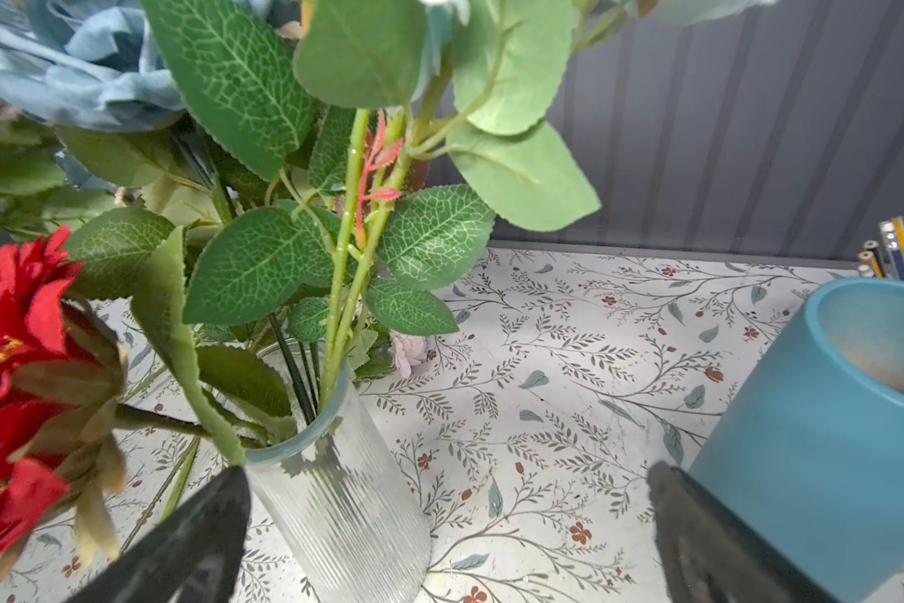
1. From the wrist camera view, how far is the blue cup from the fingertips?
16.6 cm
